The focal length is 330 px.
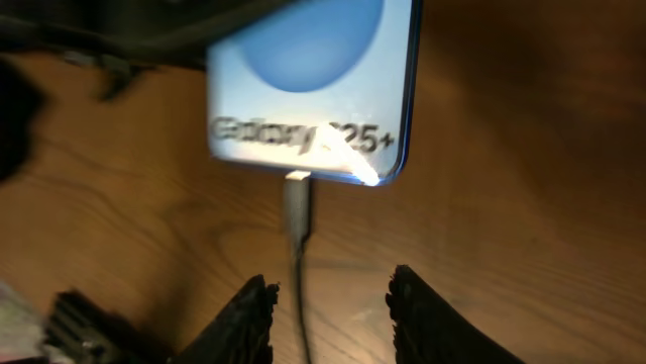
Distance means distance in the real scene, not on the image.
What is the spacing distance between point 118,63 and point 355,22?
0.269 ft

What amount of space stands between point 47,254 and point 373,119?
0.663 meters

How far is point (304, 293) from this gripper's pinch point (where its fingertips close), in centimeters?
25.9

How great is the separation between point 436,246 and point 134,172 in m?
0.434

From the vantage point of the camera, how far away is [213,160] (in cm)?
42.7

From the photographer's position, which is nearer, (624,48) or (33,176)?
(624,48)

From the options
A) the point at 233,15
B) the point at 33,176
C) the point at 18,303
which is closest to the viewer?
the point at 233,15

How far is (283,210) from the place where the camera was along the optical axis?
1.211 ft

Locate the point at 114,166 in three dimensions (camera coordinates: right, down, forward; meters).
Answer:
(-0.323, -0.023, 0.511)

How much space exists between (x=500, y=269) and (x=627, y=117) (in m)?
0.155

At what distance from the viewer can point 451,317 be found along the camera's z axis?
67 mm

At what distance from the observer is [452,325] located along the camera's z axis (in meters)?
0.064

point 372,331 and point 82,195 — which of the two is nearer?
point 372,331

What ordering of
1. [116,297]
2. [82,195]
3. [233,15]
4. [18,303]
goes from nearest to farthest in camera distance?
1. [233,15]
2. [116,297]
3. [82,195]
4. [18,303]

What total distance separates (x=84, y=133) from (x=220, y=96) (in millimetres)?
588

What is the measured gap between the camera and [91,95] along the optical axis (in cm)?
57.6

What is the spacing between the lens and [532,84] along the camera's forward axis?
0.288 metres

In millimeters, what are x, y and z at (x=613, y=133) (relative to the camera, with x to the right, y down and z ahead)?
(233, -37, 257)

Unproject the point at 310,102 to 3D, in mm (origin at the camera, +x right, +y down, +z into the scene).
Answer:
(-3, -24, 102)

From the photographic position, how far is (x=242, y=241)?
0.384 meters

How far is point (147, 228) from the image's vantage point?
45.4 cm

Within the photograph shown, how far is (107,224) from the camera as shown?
491mm

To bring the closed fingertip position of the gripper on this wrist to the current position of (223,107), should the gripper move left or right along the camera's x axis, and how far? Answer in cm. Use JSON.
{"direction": "left", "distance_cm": 3.3}

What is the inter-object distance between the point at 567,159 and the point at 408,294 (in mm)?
260

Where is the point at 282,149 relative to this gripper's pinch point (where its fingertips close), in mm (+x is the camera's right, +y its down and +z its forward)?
(-12, -45, 14)

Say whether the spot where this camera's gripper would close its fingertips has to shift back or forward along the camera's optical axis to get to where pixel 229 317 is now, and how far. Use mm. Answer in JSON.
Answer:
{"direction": "back", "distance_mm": 24}

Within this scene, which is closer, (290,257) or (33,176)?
(290,257)
